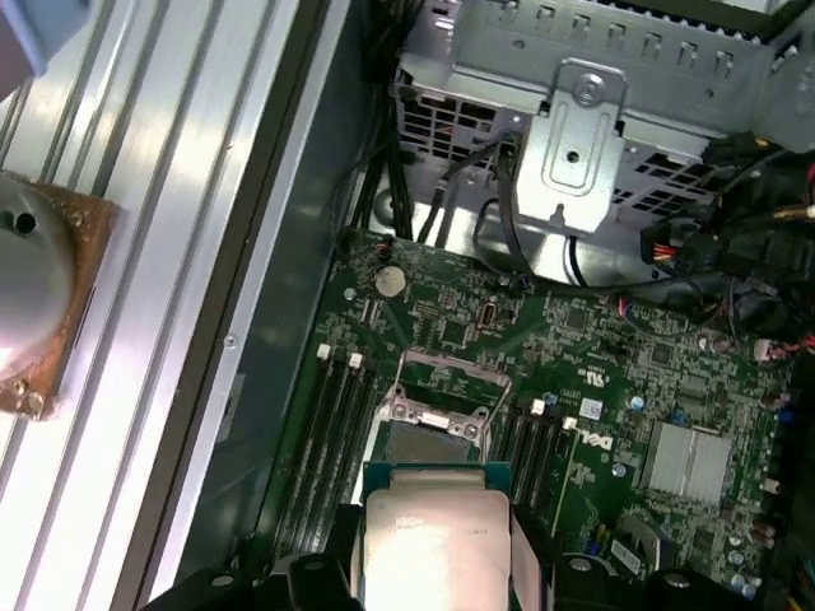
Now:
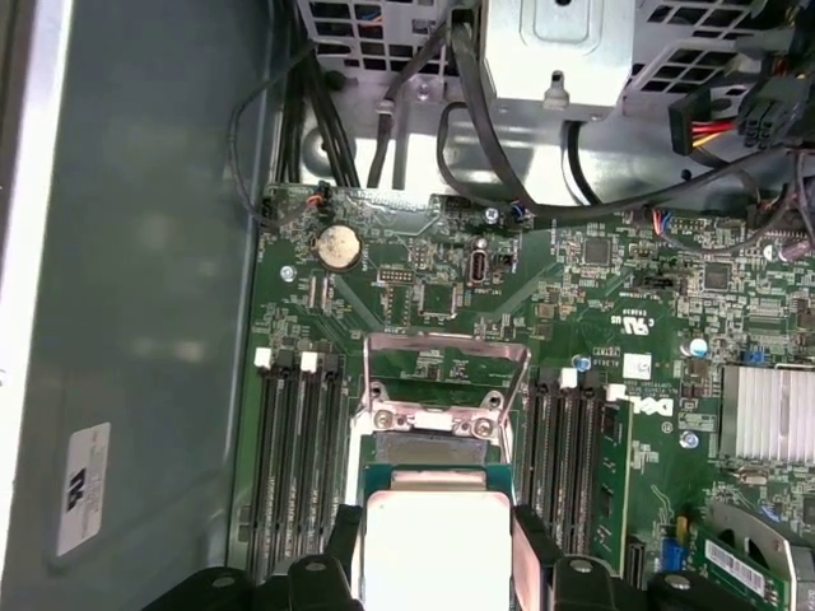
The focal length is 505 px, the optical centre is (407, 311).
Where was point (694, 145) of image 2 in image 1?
[655, 259]
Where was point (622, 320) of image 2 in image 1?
[586, 373]
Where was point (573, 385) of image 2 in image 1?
[540, 412]
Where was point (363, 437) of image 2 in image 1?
[382, 422]
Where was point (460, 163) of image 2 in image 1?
[489, 235]
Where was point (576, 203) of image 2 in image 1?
[568, 280]
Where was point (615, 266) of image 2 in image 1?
[588, 333]
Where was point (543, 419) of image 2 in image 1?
[514, 434]
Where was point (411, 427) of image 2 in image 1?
[419, 421]
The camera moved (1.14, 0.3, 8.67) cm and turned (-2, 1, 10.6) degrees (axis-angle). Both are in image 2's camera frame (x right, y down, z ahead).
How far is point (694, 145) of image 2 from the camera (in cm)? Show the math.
In image 1: (655, 259)
Lens distortion: small
With the camera's turn undone = (655, 259) rotated by (2, -1, -10.6) degrees = (630, 198)
Parallax in x = 630 − 694 = -64 px
Pixels from centre = 630 − 407 = 223 px
Depth = (focal length × move right − pixels from centre × move ahead) ÷ parallax = (505 × 1.14 − 223 × 8.67) ÷ (-64) = (575.7 − 1933.41) ÷ (-64) = -1357.71 ÷ (-64) = 21.2 cm
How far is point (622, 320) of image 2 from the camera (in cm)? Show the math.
In image 1: (586, 373)
Lens distortion: small
With the camera's turn undone = (586, 373) rotated by (2, -1, -10.6) degrees = (582, 322)
Parallax in x = 582 − 622 = -40 px
Pixels from centre = 582 − 407 = 175 px
Depth = (focal length × move right − pixels from centre × move ahead) ÷ parallax = (505 × 1.14 − 175 × 8.67) ÷ (-40) = (575.7 − 1517.25) ÷ (-40) = -941.55 ÷ (-40) = 23.5 cm
